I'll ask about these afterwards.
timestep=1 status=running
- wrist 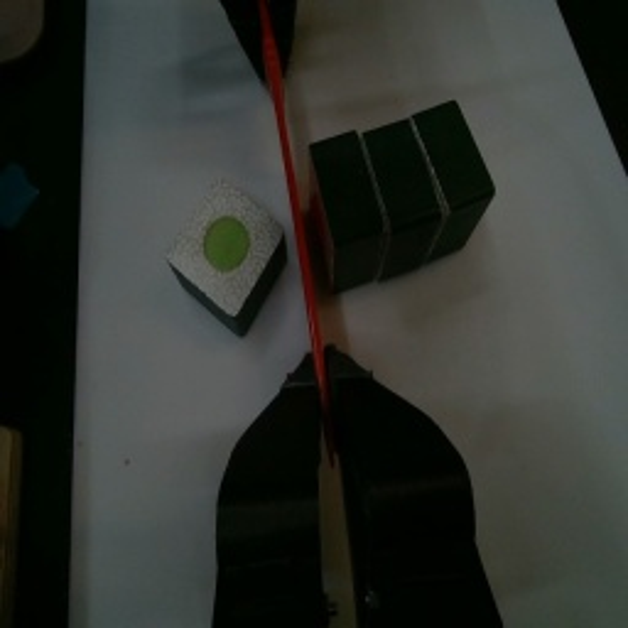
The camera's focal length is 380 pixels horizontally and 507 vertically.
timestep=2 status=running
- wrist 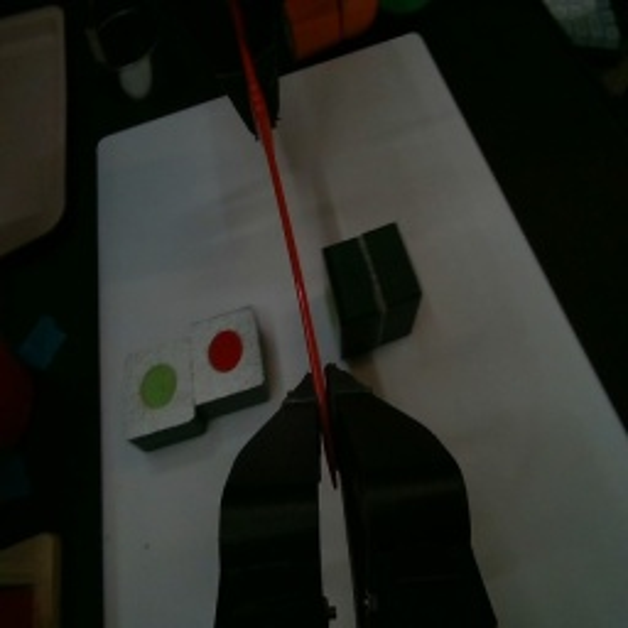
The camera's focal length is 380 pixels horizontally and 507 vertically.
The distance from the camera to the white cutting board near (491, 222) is 24 cm.
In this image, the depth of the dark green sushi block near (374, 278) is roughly 20 cm.
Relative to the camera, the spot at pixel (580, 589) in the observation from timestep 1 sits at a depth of 13 cm.
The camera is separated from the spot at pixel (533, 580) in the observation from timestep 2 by 17 cm.
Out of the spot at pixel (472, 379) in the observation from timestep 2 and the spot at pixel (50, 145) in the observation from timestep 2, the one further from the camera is the spot at pixel (50, 145) in the observation from timestep 2.
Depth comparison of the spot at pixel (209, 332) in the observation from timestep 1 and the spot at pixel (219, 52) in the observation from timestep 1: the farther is the spot at pixel (219, 52) in the observation from timestep 1.
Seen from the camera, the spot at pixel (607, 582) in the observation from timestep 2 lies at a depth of 17 cm.
